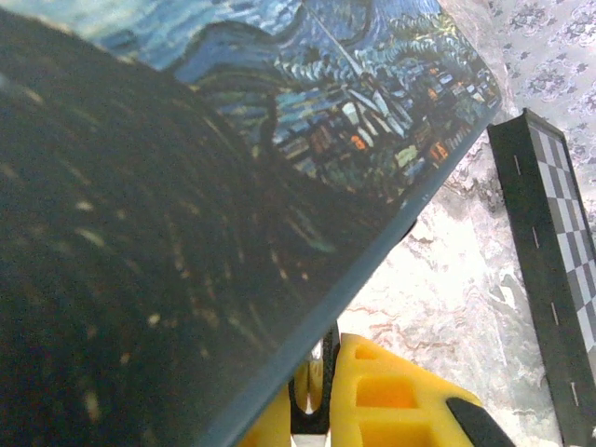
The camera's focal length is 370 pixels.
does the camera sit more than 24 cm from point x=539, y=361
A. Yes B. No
A. Yes

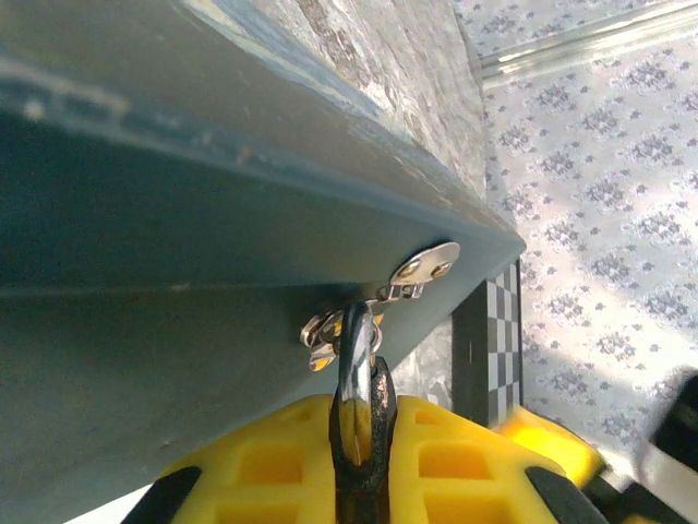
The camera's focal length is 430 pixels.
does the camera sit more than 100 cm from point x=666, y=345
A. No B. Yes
A. No

